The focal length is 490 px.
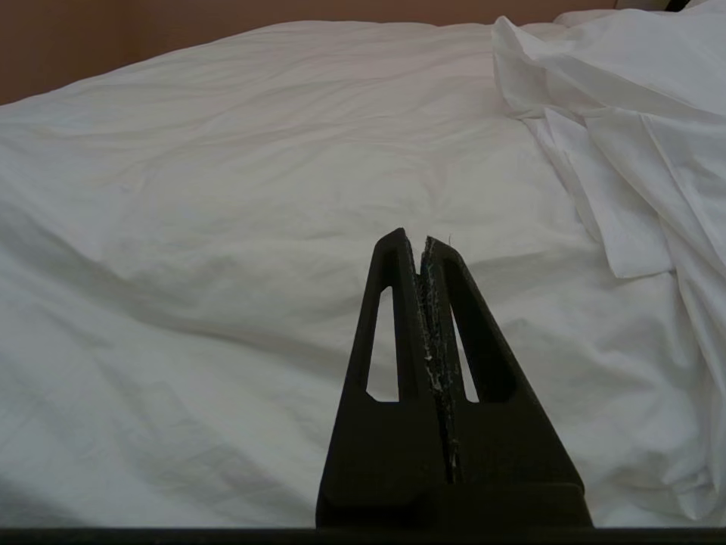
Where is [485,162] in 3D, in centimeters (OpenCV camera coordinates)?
(11.3, -10.1, 44.2)

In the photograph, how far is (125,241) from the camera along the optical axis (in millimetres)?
424

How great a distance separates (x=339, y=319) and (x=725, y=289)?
0.920 ft

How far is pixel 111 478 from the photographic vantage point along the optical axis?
0.40 metres

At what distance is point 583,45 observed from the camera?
47.5cm

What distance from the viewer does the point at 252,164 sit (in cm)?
46.7

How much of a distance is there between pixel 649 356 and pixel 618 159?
16.2 centimetres

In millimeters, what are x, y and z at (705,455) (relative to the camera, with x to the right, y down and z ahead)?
(247, 132, 336)

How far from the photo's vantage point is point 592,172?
1.327 feet

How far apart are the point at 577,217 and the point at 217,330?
30.6 centimetres

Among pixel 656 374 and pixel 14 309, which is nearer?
pixel 656 374

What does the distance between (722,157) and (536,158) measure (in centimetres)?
14.3

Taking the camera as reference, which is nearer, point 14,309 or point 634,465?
point 634,465

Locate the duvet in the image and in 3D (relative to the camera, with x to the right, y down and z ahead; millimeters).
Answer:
(238,250), at (-101, -18, 402)

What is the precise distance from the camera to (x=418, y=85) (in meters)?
0.74

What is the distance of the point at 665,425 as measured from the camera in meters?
0.34

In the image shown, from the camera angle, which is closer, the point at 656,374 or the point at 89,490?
the point at 656,374

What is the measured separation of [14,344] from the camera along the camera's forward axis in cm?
41.5
